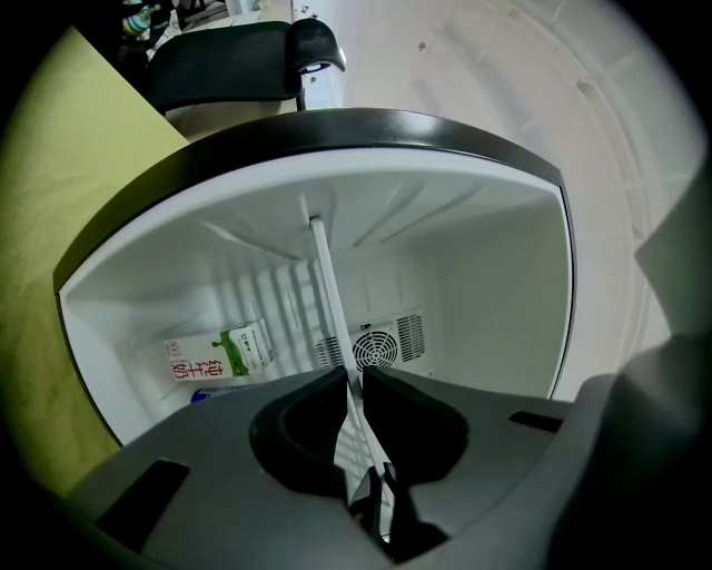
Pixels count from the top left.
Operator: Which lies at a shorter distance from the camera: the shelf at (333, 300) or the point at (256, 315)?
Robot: the shelf at (333, 300)
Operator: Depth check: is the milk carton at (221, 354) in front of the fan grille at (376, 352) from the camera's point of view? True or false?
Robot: true
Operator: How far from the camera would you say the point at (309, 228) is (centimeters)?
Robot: 11.3 cm
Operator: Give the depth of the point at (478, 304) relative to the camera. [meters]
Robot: 0.203 m
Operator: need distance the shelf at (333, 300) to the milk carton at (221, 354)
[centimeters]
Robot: 13.1 cm
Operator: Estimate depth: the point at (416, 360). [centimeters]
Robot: 29.5 cm
